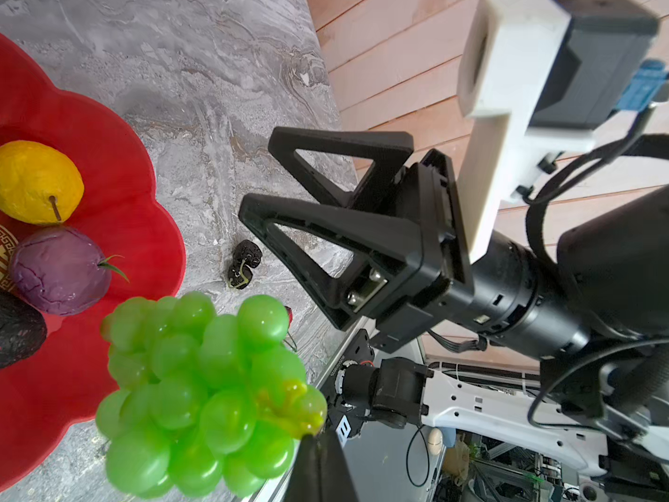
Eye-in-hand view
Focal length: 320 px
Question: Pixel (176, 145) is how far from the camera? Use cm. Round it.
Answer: 33 centimeters.

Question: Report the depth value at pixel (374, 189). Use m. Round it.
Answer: 0.19 meters.

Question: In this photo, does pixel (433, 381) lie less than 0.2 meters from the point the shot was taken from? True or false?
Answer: False.

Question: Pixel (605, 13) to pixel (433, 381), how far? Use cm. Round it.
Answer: 41 centimeters.

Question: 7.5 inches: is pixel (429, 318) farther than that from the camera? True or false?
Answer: False.

